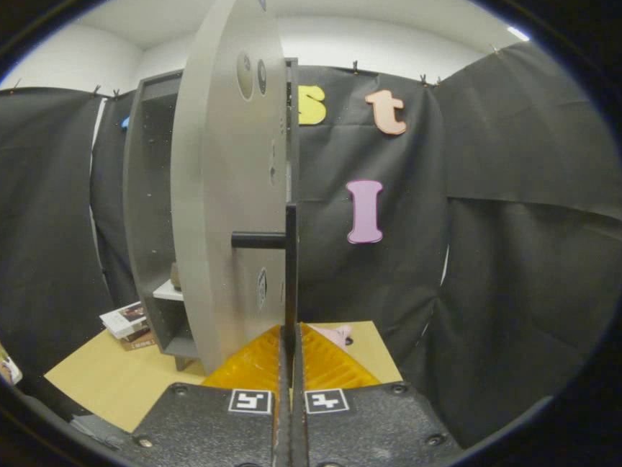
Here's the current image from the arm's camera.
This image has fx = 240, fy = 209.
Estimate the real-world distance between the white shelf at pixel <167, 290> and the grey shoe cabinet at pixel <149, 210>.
I get 24.2 centimeters.
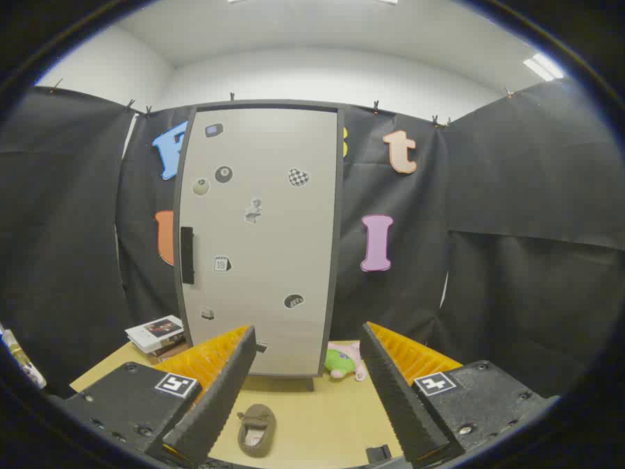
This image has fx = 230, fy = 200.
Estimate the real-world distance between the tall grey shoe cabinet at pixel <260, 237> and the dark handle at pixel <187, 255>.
I get 18.3 centimeters.
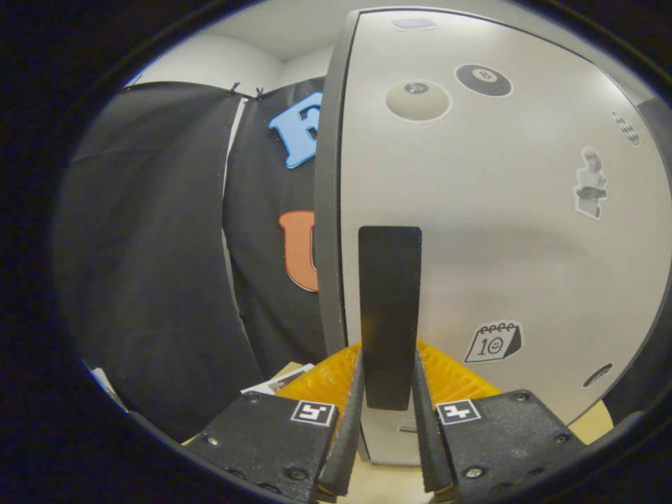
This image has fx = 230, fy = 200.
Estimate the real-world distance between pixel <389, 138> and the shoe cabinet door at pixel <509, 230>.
I get 10.4 centimeters.
